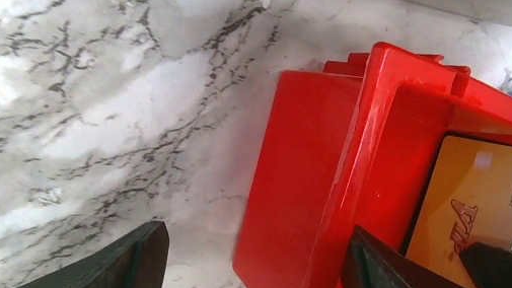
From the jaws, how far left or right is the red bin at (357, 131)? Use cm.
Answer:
3.3 centimetres to the right
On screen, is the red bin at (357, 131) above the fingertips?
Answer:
yes
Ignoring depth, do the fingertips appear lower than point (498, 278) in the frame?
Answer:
no
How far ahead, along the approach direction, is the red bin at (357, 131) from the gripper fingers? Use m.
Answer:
0.008 metres
